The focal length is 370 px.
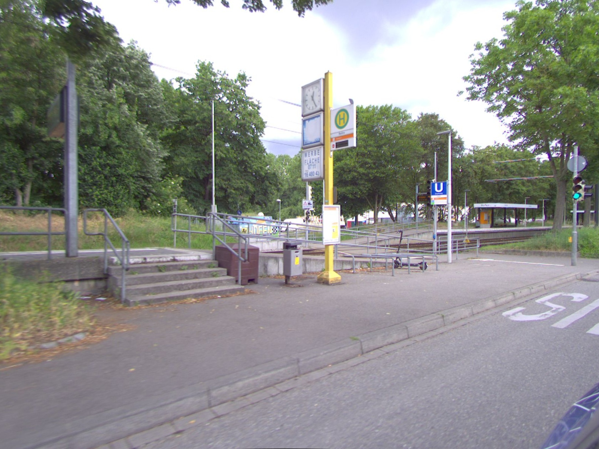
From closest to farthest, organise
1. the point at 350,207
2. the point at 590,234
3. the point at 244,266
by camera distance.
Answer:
the point at 244,266, the point at 590,234, the point at 350,207

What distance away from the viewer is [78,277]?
21.7ft

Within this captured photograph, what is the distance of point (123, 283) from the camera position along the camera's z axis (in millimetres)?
6428

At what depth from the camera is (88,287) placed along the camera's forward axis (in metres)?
6.81

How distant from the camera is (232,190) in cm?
2529

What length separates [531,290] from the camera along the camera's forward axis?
328 inches

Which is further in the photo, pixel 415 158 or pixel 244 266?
pixel 415 158

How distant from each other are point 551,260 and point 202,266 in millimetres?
14514

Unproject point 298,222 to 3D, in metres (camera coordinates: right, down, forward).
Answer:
(-0.03, -0.06, 10.42)

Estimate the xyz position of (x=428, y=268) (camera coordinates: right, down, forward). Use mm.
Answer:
(4086, 1358, 11956)

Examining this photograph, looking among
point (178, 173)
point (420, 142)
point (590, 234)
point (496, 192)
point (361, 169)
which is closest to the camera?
point (590, 234)

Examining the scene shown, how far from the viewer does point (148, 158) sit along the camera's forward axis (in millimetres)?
20674

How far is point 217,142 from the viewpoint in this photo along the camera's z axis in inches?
968

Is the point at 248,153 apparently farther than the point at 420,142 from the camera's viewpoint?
No

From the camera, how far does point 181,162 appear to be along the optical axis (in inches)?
953

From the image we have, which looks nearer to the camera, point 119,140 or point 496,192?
point 119,140

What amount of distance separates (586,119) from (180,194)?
22.8 metres

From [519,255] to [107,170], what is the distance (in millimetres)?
20281

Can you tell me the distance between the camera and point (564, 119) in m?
18.4

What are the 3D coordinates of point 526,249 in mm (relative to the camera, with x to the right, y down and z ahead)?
(11481, 1191, 19217)

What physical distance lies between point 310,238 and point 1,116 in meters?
14.4

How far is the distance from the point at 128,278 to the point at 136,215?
557 inches

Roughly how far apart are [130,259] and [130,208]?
13728 millimetres
